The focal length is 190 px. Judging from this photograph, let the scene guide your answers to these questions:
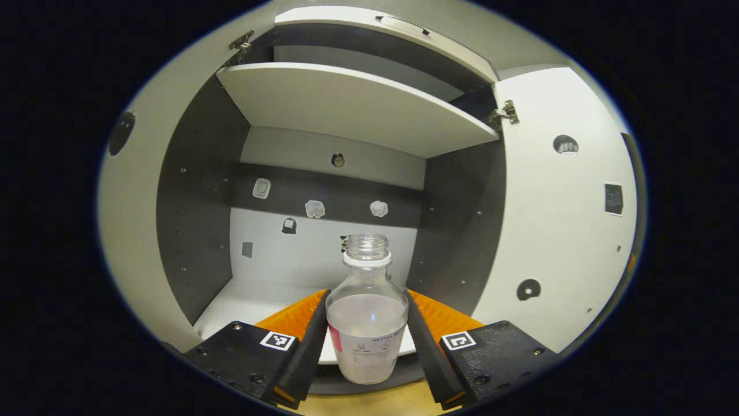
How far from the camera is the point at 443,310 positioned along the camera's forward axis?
9.9 centimetres

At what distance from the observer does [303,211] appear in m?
0.389

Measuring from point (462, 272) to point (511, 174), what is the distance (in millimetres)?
222

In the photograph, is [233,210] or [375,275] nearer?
[375,275]

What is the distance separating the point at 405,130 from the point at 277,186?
0.303 metres

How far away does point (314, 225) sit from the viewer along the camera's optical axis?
39.7 centimetres

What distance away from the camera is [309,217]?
1.291ft

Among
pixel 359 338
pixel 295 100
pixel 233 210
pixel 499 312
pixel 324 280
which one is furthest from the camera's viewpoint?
pixel 324 280

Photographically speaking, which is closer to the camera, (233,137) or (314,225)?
(233,137)

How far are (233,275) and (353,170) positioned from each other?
1.407ft

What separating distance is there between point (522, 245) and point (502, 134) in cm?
22.8

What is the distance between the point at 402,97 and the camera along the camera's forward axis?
8.56 inches

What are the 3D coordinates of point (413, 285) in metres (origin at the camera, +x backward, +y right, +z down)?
(-0.451, 0.119, 0.230)

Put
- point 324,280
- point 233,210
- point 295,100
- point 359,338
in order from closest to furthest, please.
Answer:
point 359,338, point 295,100, point 233,210, point 324,280

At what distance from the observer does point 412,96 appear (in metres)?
0.212

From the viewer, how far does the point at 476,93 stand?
0.292 metres

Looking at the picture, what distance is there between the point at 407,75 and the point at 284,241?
0.519 m

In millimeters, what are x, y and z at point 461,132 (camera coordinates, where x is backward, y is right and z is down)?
(-287, 173, -168)

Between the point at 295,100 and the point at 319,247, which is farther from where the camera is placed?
the point at 319,247

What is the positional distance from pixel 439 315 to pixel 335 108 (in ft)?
1.140

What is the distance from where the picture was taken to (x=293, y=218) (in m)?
0.383

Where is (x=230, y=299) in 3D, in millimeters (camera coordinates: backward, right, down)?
(-250, -278, 201)

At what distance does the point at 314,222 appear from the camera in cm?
39.7
